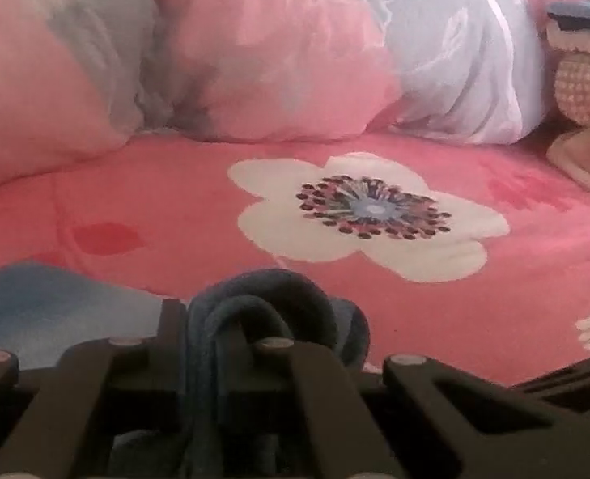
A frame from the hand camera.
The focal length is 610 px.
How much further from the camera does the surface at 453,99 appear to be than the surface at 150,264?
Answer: Roughly 26 centimeters.
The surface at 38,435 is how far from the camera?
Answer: Close to 7 centimeters.
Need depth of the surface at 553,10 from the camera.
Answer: Looks like 62 centimeters.
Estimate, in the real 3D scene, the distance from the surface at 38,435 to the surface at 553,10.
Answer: Straight line: 70 centimeters.
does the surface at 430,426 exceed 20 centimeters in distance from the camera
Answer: nope
